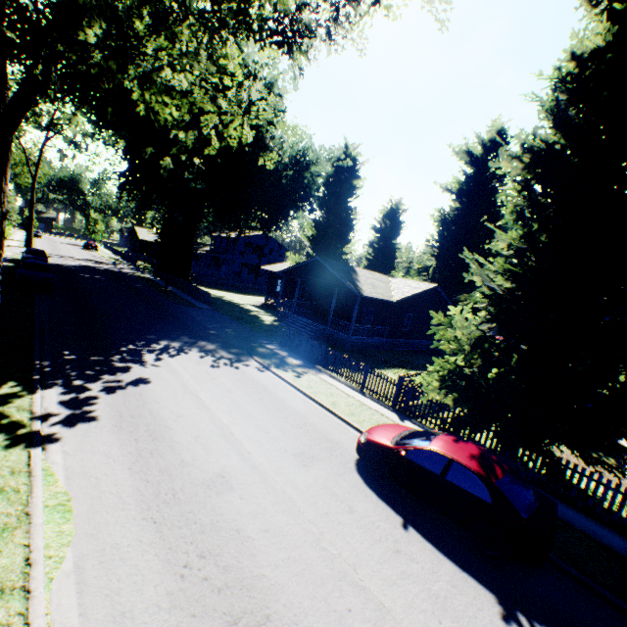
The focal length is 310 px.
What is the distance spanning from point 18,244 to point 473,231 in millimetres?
60585

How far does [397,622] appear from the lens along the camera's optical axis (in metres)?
5.11

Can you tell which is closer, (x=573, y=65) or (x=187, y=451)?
(x=187, y=451)

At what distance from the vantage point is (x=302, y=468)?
853 centimetres

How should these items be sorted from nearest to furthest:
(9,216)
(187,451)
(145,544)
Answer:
(145,544), (187,451), (9,216)

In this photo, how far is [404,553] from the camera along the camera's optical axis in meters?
6.51

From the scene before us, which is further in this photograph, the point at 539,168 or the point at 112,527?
the point at 539,168

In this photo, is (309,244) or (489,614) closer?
(489,614)

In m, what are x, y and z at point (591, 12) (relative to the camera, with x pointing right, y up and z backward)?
(9.03, 9.79, -10.19)

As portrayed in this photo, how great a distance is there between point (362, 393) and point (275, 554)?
32.6 ft

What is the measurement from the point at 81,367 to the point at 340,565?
11041 mm

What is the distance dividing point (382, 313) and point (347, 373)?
37.3 feet

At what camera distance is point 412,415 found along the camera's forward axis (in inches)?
542

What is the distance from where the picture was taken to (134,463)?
7.34m

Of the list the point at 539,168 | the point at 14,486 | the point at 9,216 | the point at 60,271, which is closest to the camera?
the point at 14,486

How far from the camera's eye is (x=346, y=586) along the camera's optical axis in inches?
218

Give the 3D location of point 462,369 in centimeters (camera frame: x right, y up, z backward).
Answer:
(506, -191, -1062)

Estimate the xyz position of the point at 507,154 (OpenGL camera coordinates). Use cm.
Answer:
(672, 550, -1084)

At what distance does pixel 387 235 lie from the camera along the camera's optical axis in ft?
141

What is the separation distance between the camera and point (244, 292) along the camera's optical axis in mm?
49312

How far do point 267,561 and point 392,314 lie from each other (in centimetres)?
2350

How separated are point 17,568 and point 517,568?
9.20 metres

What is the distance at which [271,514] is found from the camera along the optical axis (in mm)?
6734
